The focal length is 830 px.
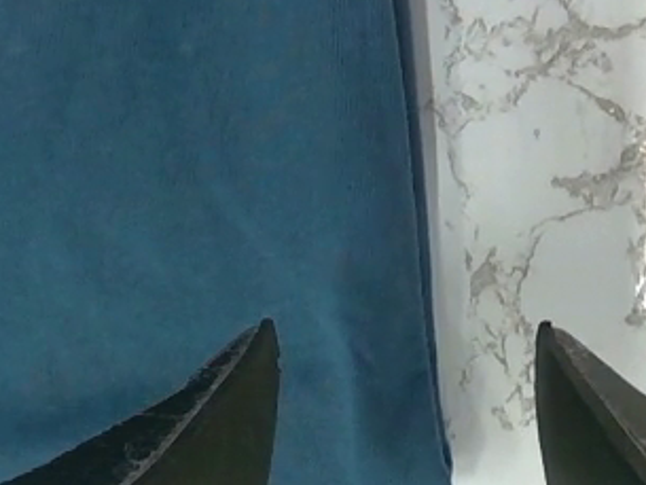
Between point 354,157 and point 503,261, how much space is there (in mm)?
40

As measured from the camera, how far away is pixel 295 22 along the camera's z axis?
0.179 m

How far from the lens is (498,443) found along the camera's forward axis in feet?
0.622

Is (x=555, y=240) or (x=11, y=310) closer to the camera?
(x=555, y=240)

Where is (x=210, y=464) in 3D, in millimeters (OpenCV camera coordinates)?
(-13, 26, 100)

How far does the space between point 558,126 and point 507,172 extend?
15 millimetres

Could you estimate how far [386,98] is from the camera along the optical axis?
179 millimetres

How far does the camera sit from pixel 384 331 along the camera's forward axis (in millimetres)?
188

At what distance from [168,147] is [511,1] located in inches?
3.28

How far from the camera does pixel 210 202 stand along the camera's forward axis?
19.3 cm

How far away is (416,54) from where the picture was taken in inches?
7.09

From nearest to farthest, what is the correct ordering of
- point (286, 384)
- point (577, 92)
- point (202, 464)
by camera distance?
point (202, 464) → point (577, 92) → point (286, 384)

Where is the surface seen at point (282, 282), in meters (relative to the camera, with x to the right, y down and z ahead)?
(-0.009, 0.009, 0.189)

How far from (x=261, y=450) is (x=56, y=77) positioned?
0.358 feet

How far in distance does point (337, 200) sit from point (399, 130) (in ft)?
0.067

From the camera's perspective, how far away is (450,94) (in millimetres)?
180

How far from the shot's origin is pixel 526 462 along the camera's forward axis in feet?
0.619

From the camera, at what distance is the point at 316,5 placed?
6.97 inches

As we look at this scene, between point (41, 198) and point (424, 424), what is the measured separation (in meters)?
0.104

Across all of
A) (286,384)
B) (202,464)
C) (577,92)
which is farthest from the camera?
(286,384)

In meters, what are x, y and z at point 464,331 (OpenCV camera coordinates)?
(0.033, 0.020, 0.187)

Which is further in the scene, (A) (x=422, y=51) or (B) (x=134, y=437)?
(A) (x=422, y=51)
